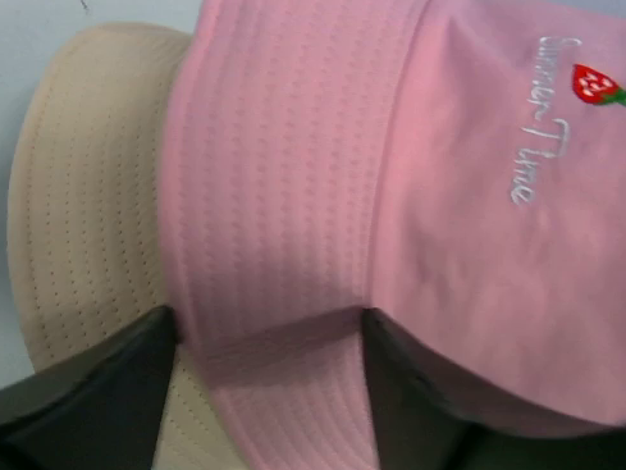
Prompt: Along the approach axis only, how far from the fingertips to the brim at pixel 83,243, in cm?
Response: Around 1.8 cm to go.

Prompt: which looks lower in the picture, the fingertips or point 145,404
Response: In the picture, point 145,404 appears lower than the fingertips.

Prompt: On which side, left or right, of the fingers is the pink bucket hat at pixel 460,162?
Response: Right, that's it.

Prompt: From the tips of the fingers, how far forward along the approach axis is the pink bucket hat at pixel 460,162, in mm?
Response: Looks like 44 mm.

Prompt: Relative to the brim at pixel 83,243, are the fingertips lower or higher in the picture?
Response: In the picture, the fingertips appear lower than the brim at pixel 83,243.

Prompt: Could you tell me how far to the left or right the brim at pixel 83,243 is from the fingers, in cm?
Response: 5.8 cm to the left to line up with the brim at pixel 83,243.

